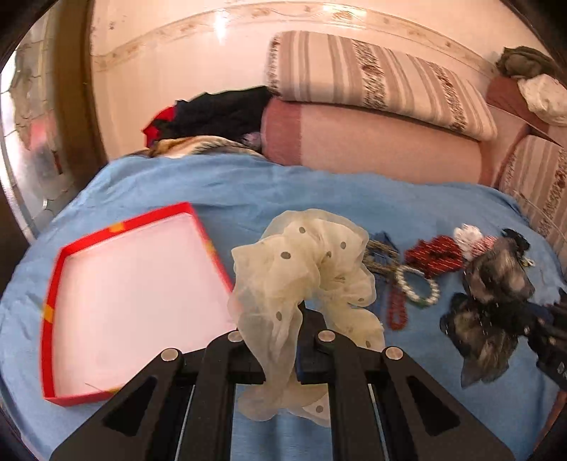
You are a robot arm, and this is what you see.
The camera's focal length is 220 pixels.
Is the cream scrunchie at pixel (304, 263) less than 6 in out from the lens?
1: No
2: Yes
-> 2
How far is the surface at (444, 207) from where the picture was taken?
1: 9.4 in
2: 5.6 in
3: 15.8 in
4: 3.3 in
-> 3
Work out how far the surface at (426, 266) is from the camera's viewpoint.
1: 9.5 in
2: 5.3 in
-> 1
What distance is there between the cream scrunchie at pixel (304, 263) and the surface at (368, 163)?
1: 10.2 in
2: 20.8 in
-> 2
How far off is the surface at (130, 185) from whoever took this picture?
1: 6.1 in
2: 10.3 in
3: 17.2 in
4: 3.6 in
-> 3
